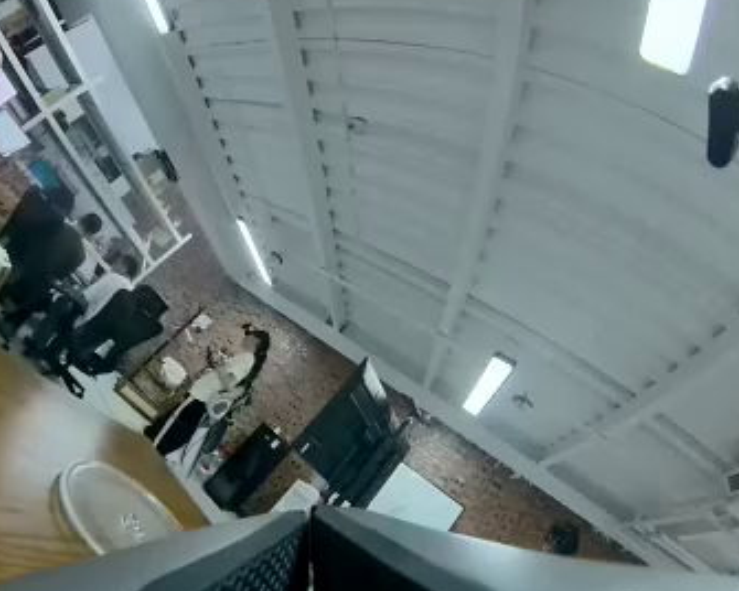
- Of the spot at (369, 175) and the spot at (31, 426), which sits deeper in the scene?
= spot at (369, 175)
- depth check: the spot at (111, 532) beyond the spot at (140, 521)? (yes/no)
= No.
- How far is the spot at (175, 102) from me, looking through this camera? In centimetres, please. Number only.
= 309
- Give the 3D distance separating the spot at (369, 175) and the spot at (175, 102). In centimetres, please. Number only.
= 242
